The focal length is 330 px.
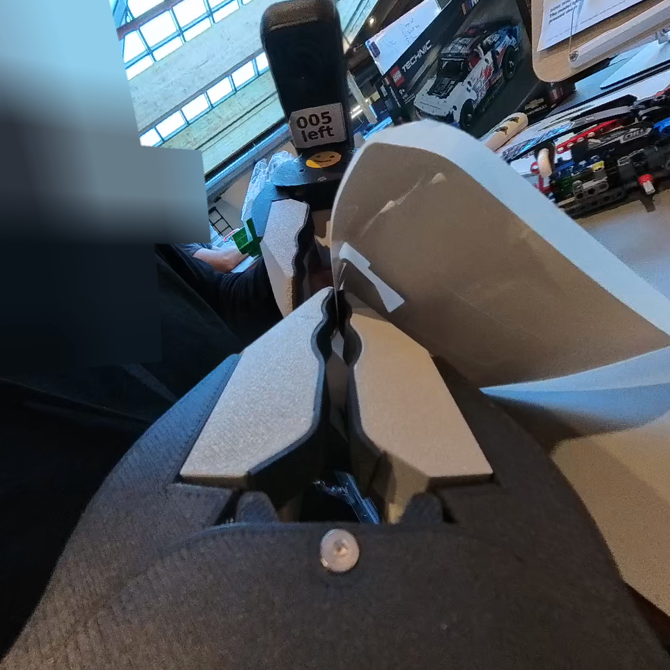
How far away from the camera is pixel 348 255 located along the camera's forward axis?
4.82 inches

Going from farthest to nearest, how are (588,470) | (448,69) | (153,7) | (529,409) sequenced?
(153,7) > (448,69) > (529,409) > (588,470)

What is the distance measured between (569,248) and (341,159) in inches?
7.42

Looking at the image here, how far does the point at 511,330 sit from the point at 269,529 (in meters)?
0.098

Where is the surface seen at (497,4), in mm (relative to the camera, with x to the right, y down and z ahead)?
(286, -581, 552)

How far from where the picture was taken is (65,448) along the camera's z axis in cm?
18.9

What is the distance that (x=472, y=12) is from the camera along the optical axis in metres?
0.593

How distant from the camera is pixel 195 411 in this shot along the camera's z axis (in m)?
0.079

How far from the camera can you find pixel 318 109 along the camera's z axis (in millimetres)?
214

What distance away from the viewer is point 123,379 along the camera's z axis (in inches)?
9.13

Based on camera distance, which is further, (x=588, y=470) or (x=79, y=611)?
(x=588, y=470)

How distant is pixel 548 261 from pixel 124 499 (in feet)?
0.370

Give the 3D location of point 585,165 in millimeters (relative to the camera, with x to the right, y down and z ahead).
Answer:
(202, -137, 257)

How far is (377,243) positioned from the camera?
0.373ft

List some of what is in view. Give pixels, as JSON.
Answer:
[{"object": "gridded glass skylight", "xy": [188, 4]}]

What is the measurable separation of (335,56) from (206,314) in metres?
0.249

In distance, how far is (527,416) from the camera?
0.577ft

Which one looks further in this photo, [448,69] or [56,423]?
[448,69]
